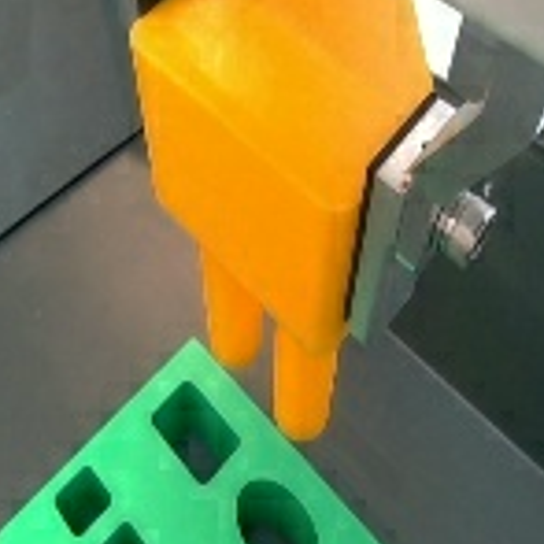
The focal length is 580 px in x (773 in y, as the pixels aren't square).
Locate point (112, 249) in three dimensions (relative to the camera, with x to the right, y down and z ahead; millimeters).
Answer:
(-141, -15, 506)

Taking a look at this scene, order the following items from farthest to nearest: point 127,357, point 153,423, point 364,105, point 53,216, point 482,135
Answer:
1. point 53,216
2. point 127,357
3. point 153,423
4. point 364,105
5. point 482,135

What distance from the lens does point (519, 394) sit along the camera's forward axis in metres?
0.41

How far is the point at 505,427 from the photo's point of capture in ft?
1.40

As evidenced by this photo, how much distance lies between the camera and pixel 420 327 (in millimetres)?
452

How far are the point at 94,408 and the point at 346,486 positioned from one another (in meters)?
0.19

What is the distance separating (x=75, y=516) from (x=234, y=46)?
0.977 feet

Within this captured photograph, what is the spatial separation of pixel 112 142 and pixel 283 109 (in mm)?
482

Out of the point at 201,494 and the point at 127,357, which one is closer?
the point at 201,494

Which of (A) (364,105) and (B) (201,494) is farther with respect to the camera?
(B) (201,494)

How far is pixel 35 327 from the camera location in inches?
18.08

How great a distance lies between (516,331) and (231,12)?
0.32 metres

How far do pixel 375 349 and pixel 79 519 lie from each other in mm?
243

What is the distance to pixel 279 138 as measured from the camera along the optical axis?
0.12 m

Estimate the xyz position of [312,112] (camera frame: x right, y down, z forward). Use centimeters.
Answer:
(0.8, -2.4, 12.1)

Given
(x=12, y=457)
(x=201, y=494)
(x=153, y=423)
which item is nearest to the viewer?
(x=201, y=494)

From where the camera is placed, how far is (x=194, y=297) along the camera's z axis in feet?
1.59

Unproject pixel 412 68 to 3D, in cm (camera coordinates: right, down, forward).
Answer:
(3.0, -3.3, 12.8)

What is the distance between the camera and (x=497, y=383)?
419 millimetres

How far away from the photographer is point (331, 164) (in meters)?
0.12

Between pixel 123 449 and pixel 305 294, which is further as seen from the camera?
pixel 123 449

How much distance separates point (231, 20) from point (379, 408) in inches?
13.25

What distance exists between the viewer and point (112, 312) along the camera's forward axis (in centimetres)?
47.1
